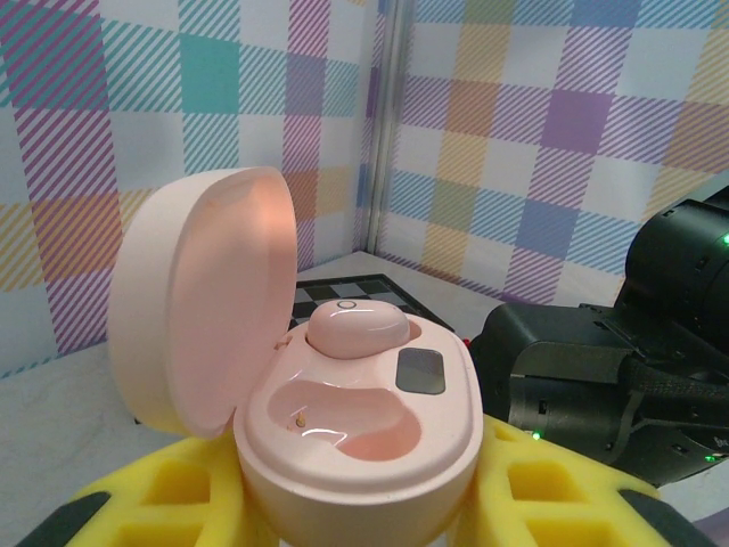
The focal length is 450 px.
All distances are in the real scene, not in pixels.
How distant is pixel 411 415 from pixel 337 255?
84.5cm

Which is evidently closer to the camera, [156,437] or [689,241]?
[689,241]

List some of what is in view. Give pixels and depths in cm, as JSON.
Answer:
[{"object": "open pale pink charging case", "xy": [359, 423], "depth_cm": 7.0}]

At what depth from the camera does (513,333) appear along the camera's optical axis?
19.1 centimetres

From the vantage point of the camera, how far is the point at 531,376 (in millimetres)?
187

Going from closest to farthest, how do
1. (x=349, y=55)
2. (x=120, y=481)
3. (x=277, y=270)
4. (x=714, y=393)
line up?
(x=120, y=481), (x=277, y=270), (x=714, y=393), (x=349, y=55)

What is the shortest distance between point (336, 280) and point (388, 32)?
48.2 cm

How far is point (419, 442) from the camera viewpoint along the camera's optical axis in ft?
0.203

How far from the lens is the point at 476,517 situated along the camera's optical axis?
62 millimetres

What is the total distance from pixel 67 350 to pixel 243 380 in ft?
1.763

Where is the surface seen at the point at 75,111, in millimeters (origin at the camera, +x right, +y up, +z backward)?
(-287, 166, -449)

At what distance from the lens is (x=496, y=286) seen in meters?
0.841

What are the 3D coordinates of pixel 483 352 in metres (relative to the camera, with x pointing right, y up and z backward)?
(0.059, -0.037, -0.211)

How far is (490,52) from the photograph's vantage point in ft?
2.446

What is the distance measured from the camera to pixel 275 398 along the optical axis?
0.237ft

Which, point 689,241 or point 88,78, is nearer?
point 689,241

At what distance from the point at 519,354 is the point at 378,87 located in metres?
0.770

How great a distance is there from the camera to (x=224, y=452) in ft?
0.225
